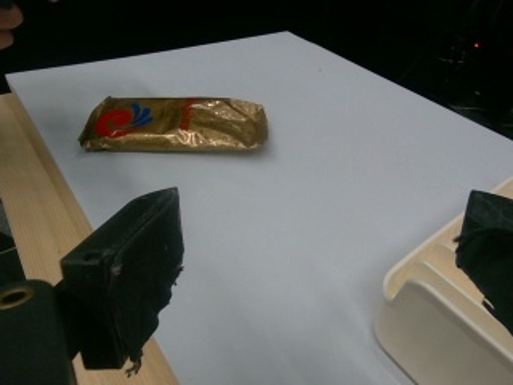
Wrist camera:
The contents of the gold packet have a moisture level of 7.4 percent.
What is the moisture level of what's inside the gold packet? The moisture level of its contents is 7.4 percent.
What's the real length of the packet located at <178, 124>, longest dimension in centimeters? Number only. 19.7
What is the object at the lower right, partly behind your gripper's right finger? It is a cream-coloured plastic container, like a tray or bin.
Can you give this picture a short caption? Gripper reaching towards a gold packet
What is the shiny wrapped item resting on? A pale, flat board
